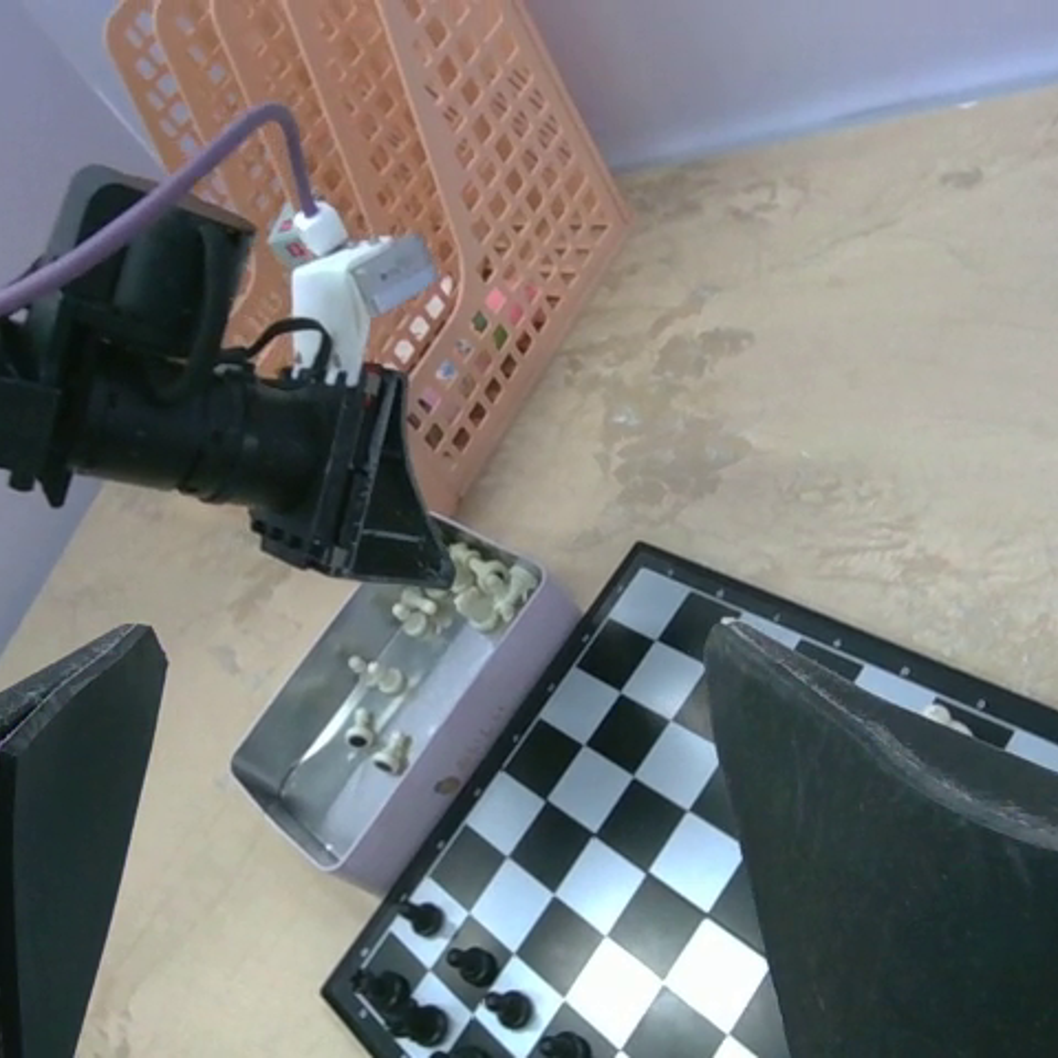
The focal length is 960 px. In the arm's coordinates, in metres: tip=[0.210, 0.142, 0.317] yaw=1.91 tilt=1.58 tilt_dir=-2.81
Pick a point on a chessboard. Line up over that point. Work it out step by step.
Chessboard: pixel (563, 942)
Where the gripper would land: (874, 1037)
Gap right in the image: about -0.115 m
Gap up in the image: about 0.049 m
Image right, in the arm's axes = (cos(yaw), sin(yaw)) = (cos(1.91), sin(1.91)) = (-0.333, 0.943)
Image up, in the arm's axes = (-sin(yaw), cos(yaw)) = (-0.943, -0.333)
Move = gap right * image right + gap up * image up = -0.115 * (-0.333, 0.943) + 0.049 * (-0.943, -0.333) = (-0.008, -0.125) m
New position = tip + move = (0.210, 0.142) + (-0.008, -0.125) = (0.202, 0.017) m
Length of the move = sqrt((-0.008)^2 + (-0.125)^2) = 0.125 m
Lined up before moving (within 0.02 m)? 0.125 >= 0.02, so no
